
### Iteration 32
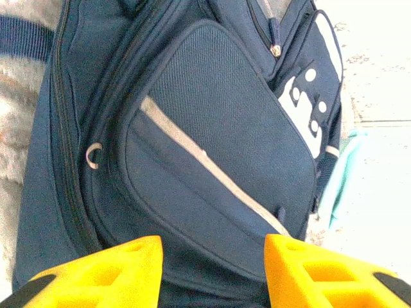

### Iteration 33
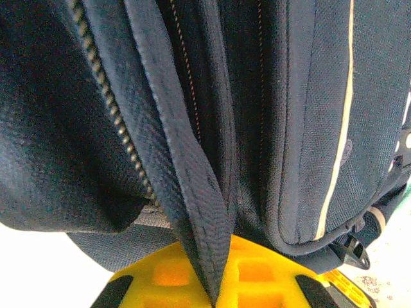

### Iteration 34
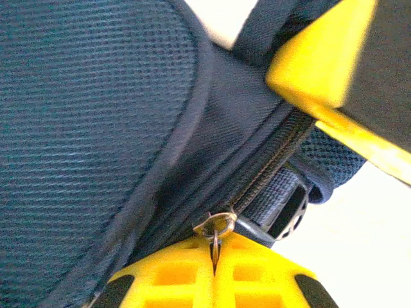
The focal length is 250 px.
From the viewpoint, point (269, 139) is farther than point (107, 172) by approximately 0.025 metres.
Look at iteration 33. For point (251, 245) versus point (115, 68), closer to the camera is point (115, 68).
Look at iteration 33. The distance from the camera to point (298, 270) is 0.064 metres.
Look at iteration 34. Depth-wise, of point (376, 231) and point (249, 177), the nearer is point (249, 177).
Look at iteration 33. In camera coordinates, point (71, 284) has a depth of 0.185 metres.
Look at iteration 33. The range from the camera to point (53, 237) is 0.163 metres.
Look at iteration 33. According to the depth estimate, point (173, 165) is 0.055 metres from the camera.
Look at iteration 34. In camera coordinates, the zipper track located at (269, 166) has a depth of 0.091 metres.
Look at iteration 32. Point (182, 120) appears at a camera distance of 0.183 metres.
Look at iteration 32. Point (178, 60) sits 0.180 metres from the camera.
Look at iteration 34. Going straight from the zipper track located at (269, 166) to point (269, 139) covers 0.010 metres.
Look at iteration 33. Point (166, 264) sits 0.070 metres from the camera.
